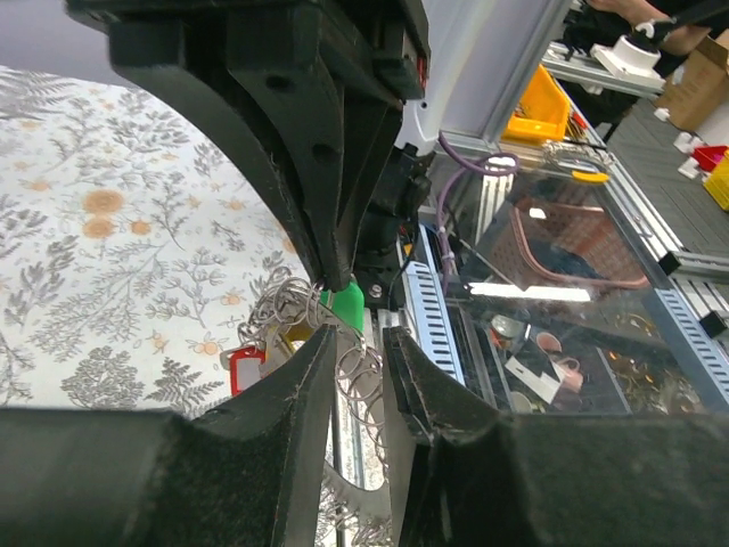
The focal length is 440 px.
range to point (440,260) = 21.7 inches
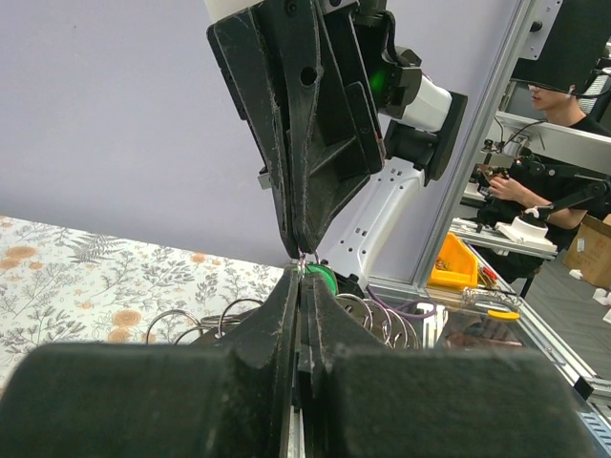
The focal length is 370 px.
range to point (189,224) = 31.8 inches
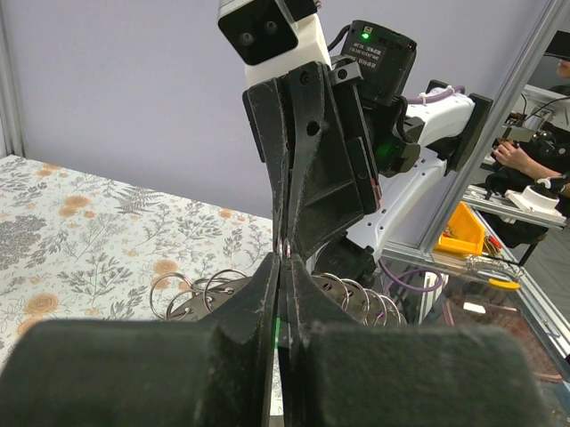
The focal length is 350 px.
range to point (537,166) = 47.9 inches
